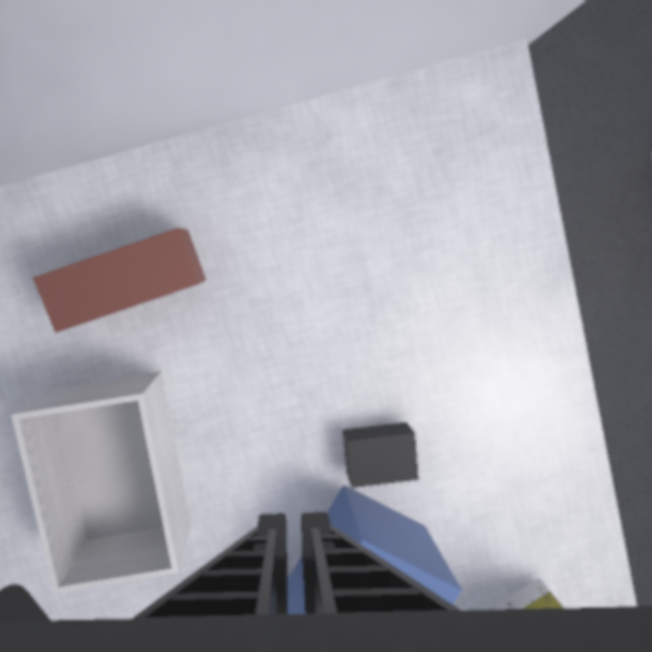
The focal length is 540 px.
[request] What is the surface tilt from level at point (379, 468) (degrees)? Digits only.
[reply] 0
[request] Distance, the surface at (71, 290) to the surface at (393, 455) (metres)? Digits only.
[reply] 0.25
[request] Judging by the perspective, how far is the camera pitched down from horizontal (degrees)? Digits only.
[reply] 79
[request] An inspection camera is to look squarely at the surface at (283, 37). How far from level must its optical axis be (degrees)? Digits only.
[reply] 0
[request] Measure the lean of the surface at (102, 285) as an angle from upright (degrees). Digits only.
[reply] 90
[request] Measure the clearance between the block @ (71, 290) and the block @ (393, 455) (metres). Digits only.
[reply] 0.15
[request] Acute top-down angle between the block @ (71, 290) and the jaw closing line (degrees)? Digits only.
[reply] 17
